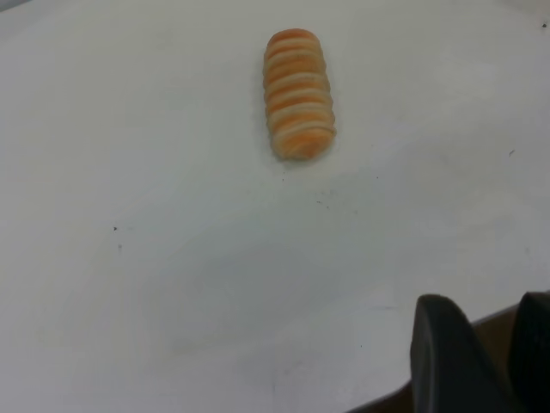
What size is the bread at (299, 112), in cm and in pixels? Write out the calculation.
Actual size ≈ 12.8 cm
Endpoints: (290, 29), (305, 159)
Size in the image = sqrt((305 - 290)^2 + (159 - 29)^2) = 131 px
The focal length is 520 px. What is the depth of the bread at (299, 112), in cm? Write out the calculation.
Depth = focal length * actual size / size in the image = 520 * 12.8 / 131 = 50.8 cm
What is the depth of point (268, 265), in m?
0.457
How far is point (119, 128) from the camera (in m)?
0.554
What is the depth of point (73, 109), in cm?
57.7
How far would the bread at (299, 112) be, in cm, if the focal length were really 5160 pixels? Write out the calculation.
Depth = focal length * actual size / size in the image = 5160 * 12.8 / 131 = 504.2 cm
